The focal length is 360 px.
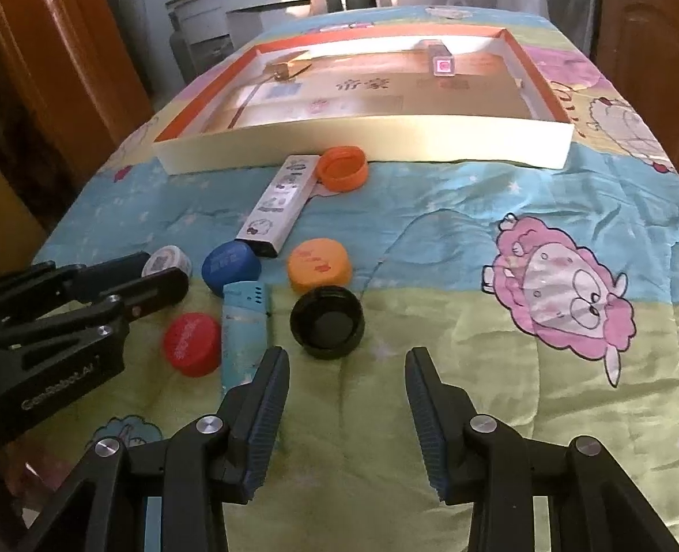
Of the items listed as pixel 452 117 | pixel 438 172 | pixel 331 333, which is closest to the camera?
pixel 331 333

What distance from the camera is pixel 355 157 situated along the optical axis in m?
0.209

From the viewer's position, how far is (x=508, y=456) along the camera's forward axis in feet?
0.209

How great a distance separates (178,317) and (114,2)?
3.028m

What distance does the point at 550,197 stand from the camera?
0.574 ft

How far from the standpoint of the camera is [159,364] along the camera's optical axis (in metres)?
0.159

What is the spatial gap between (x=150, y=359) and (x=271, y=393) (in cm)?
10.3

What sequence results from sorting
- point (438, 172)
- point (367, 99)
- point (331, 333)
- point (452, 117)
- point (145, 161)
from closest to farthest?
1. point (331, 333)
2. point (452, 117)
3. point (438, 172)
4. point (367, 99)
5. point (145, 161)

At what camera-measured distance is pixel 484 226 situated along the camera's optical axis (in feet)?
0.561

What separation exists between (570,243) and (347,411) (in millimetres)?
136

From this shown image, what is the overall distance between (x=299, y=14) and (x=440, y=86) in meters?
1.819

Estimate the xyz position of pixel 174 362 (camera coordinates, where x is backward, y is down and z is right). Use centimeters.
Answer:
(-14.7, 4.0, -7.5)

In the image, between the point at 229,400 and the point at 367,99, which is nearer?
the point at 229,400

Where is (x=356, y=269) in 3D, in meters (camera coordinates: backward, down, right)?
(-0.171, -0.003, 0.008)

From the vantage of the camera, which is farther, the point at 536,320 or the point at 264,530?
the point at 536,320

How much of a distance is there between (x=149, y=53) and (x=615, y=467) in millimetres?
3219

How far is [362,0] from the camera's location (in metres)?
1.379

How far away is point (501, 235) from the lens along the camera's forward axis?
165mm

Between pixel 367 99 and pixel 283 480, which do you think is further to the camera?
pixel 367 99

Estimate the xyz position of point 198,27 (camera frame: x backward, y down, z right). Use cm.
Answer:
(-156.1, -141.0, -82.5)

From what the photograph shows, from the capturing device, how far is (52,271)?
0.153 m

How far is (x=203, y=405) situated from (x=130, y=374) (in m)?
0.052

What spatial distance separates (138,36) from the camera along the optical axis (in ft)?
6.559
